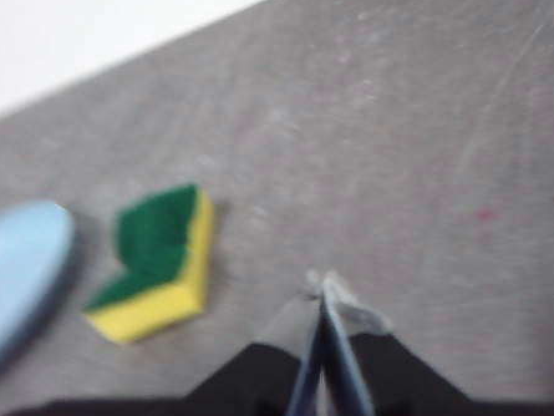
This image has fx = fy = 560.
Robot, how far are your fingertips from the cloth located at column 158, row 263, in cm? 22.8 cm
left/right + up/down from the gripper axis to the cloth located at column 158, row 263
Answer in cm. left by 9.9 cm and down by 9.5 cm
